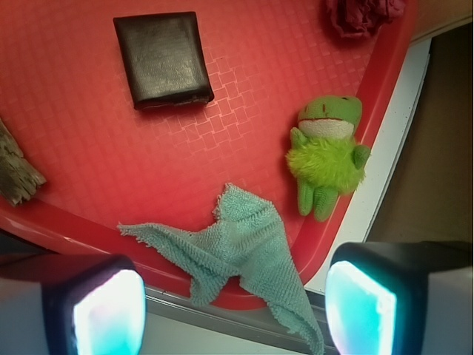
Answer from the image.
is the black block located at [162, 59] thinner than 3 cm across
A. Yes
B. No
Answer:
B
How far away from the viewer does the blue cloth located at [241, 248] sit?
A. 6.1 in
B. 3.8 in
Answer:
A
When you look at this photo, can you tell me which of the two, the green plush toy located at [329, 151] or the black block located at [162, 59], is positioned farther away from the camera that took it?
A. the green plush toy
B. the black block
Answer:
A
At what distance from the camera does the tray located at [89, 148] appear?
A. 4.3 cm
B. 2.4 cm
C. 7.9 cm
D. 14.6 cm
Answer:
D
